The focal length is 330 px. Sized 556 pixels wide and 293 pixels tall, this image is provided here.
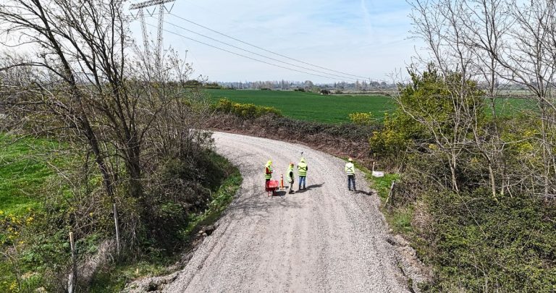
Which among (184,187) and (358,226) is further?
(184,187)

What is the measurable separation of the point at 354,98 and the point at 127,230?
63057 millimetres

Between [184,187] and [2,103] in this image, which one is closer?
[2,103]

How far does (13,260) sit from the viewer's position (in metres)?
6.98

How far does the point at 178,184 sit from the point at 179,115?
4087mm

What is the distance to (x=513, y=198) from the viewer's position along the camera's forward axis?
9.86m

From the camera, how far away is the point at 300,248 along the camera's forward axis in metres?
10.2

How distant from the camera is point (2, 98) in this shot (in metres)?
8.03

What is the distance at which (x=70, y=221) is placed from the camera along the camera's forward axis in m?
11.7

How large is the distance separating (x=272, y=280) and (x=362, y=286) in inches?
91.1

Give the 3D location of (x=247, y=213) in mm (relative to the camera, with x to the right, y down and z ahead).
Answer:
(-1216, 2632, 12930)

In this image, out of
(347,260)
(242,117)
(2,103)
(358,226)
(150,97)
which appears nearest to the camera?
(2,103)

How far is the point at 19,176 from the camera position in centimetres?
1592

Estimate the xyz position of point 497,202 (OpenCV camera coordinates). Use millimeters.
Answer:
(6646, 1708, 9898)

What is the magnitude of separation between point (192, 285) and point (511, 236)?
323 inches

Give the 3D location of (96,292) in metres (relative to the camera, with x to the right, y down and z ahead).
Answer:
(-4.68, 3.77, 8.45)

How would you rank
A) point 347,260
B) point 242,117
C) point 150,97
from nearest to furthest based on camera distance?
point 347,260 < point 150,97 < point 242,117

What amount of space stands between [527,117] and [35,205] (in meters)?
18.2

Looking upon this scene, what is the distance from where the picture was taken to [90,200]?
9844 millimetres

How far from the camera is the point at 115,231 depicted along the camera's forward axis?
10211 millimetres

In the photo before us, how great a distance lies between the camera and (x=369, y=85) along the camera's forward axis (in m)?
16.2

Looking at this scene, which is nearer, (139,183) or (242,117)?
(139,183)

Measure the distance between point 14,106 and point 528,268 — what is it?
12.6 metres
